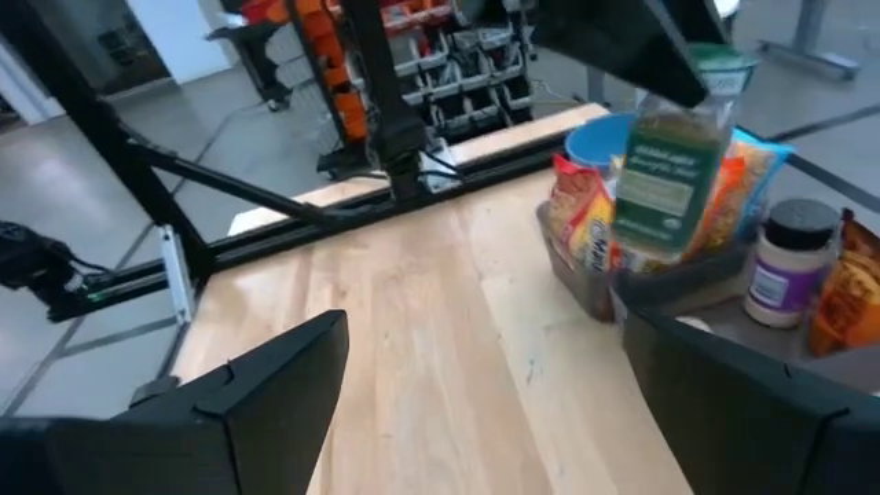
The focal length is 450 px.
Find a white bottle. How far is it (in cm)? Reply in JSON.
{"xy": [784, 261], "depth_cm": 35.9}
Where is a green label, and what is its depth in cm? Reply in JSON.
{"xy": [671, 145], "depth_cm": 21.5}
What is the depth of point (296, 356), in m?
0.078
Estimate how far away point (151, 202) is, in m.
0.644
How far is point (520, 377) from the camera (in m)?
0.437
